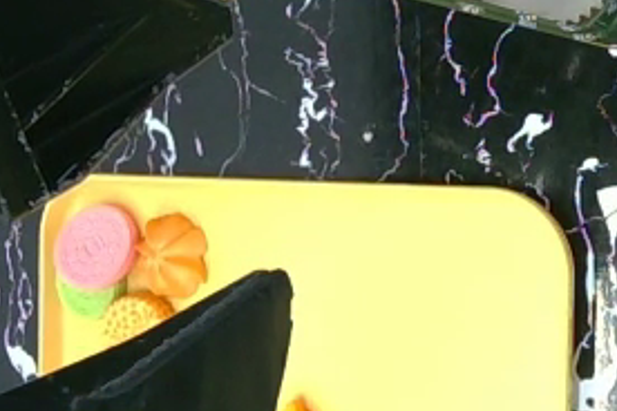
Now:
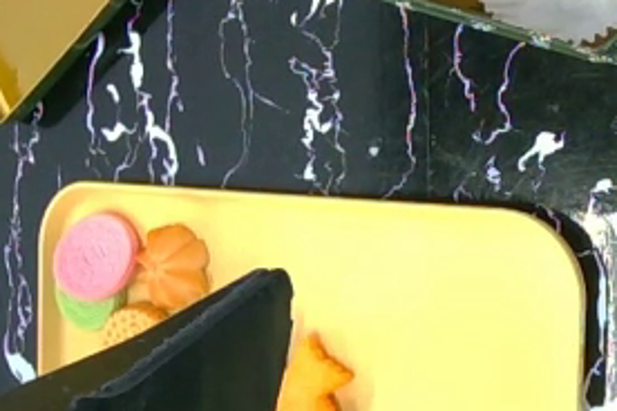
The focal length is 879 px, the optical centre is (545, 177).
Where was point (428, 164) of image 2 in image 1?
[420, 148]
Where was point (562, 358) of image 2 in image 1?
[551, 334]
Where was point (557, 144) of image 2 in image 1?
[545, 125]
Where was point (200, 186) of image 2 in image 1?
[198, 175]
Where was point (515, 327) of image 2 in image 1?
[506, 303]
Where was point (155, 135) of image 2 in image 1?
[153, 127]
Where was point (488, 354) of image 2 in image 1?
[480, 330]
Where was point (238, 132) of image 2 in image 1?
[235, 123]
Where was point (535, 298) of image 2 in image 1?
[525, 274]
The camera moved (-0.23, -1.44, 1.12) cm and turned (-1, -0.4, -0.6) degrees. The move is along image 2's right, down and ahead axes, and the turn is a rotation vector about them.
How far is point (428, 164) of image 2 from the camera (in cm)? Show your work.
Match in image 1: (420, 148)
Lens distortion: small
Without the rotation = (420, 148) rotated by (1, 0.4, 0.6) degrees = (427, 131)
Shift in y = 131 − 164 = -33 px
Pixels from centre = 131 − 177 = -46 px
Depth = (focal length × move down − pixels from centre × move ahead) / shift = (879 × (-1.44) − (-46) × 1.12) / (-33) = (-1265.76 − (-51.52)) / (-33) = -1214.24 / (-33) = 36.8 cm
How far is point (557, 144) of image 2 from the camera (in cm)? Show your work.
Match in image 1: (545, 125)
Lens distortion: small
Without the rotation = (545, 125) rotated by (1, 0.4, 0.6) degrees = (552, 110)
Shift in y = 110 − 144 = -34 px
Pixels from centre = 110 − 177 = -67 px
Depth = (focal length × move down − pixels from centre × move ahead) / shift = (879 × (-1.44) − (-67) × 1.12) / (-34) = (-1265.76 − (-75.04)) / (-34) = -1190.72 / (-34) = 35.0 cm
